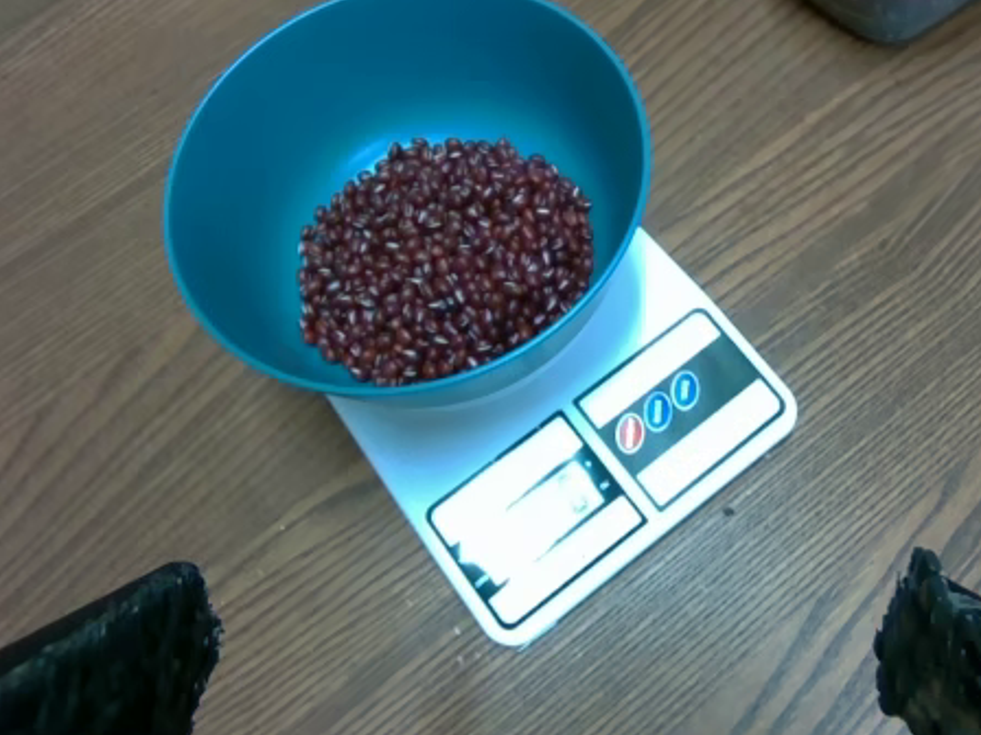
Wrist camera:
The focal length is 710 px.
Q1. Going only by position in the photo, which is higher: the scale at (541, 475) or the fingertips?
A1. the scale at (541, 475)

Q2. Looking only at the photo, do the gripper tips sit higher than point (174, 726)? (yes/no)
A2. yes

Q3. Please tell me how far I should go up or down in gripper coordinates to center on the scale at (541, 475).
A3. 95 millimetres down

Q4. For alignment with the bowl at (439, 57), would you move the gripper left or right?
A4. left

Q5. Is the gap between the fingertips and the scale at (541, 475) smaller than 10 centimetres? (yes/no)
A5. no

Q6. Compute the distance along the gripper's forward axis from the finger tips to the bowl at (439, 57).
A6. 249 millimetres

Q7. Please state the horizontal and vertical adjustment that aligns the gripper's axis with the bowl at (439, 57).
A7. 51 millimetres left; 53 millimetres up

